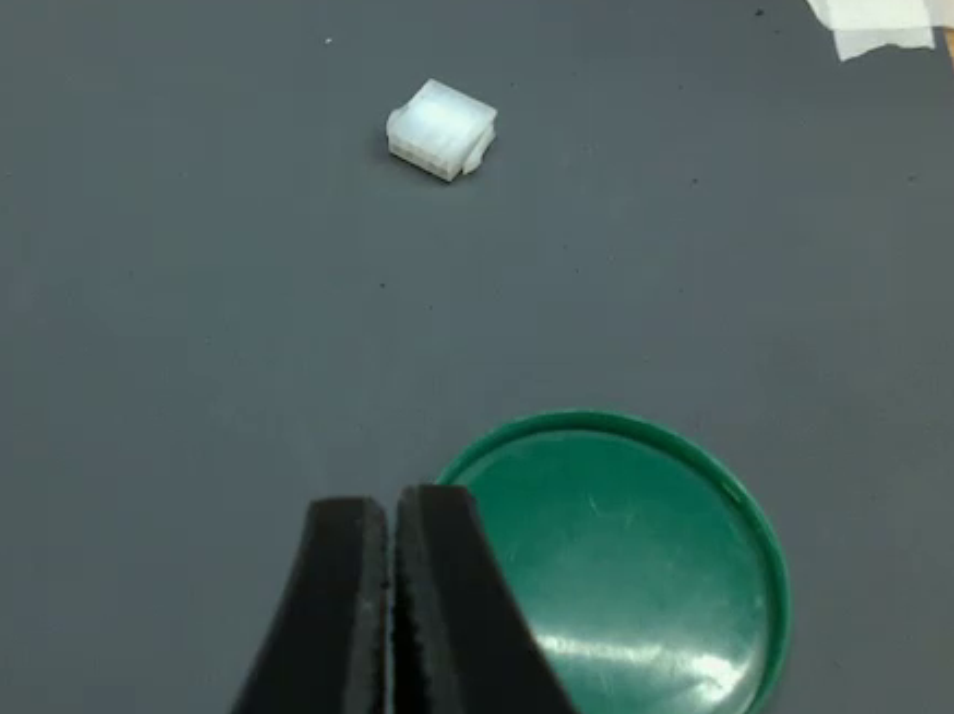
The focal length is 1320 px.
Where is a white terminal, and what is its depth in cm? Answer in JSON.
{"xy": [442, 132], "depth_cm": 39.1}
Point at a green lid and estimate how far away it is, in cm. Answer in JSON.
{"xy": [640, 560], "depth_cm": 31.5}
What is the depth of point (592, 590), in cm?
31.1
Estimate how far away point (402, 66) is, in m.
0.423
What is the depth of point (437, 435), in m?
0.342
